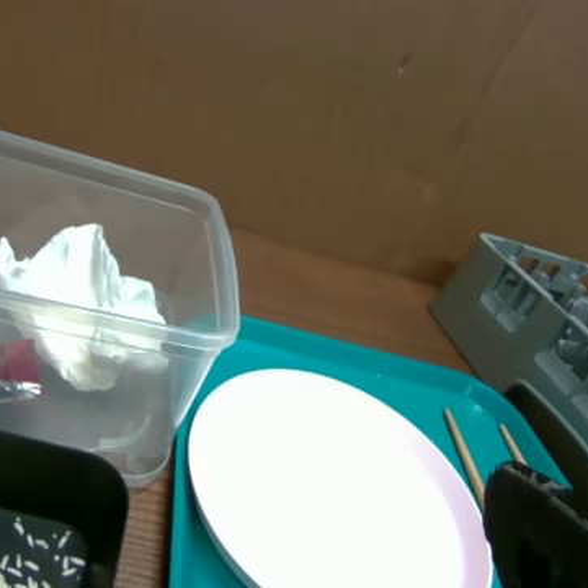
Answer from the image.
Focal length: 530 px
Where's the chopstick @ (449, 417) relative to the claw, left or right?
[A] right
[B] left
A
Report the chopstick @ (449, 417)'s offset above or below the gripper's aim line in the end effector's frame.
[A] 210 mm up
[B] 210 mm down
B
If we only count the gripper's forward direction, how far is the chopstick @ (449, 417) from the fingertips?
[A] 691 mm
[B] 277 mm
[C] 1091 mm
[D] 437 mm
B
